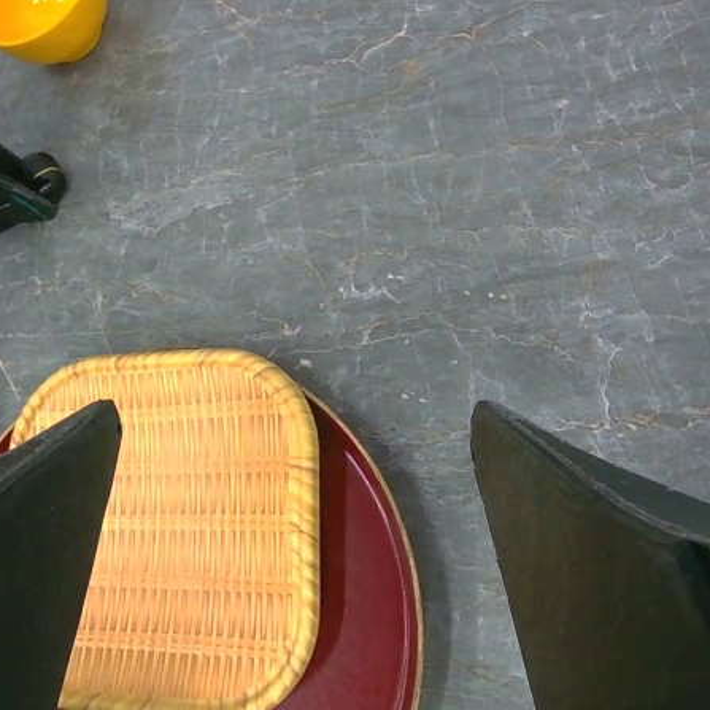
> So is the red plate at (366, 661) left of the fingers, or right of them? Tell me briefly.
From what I can see, right.
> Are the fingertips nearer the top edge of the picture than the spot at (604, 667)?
Yes.
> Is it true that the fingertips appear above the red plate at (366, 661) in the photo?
Yes.
